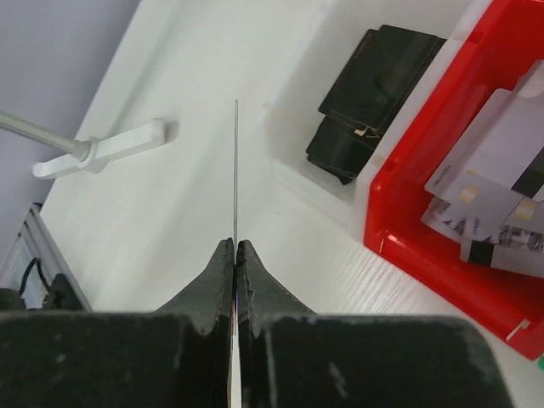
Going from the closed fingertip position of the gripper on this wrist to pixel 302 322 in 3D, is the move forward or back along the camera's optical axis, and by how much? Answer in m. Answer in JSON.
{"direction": "back", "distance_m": 0.115}

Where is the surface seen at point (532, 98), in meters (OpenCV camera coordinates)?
(0.170, -0.070, 0.256)

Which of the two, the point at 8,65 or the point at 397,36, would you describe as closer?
the point at 397,36

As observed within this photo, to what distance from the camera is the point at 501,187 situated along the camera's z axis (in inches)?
9.95

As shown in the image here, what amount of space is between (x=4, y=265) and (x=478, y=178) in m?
0.853

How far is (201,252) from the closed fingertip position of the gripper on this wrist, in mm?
282

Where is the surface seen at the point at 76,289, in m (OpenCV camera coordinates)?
(-0.308, 0.134, 0.549)

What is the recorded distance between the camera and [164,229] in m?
0.463

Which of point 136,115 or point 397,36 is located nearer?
point 397,36

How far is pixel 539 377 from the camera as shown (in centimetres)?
24.0

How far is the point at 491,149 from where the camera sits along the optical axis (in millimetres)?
261

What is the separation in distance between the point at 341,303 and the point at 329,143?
0.459ft

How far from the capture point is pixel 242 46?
0.453 metres

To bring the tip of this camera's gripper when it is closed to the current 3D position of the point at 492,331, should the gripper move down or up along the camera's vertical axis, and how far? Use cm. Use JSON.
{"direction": "down", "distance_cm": 5.9}

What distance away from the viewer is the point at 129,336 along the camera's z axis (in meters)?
0.032

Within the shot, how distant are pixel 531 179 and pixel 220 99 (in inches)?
13.00

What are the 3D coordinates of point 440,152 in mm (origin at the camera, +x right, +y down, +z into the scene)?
(116, -36, 265)

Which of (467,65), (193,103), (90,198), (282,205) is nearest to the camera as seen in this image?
(467,65)

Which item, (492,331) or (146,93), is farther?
(146,93)

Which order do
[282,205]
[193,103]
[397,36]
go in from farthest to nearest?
[193,103], [282,205], [397,36]

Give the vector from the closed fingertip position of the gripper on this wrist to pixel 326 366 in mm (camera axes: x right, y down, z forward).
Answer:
(20, -3, -117)

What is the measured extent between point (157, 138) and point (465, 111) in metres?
0.367

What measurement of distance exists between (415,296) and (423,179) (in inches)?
3.50

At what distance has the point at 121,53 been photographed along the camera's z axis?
24.47 inches

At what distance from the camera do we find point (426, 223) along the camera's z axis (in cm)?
28.7

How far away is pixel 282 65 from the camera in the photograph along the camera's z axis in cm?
41.1

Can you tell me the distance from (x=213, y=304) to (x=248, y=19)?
1.493ft
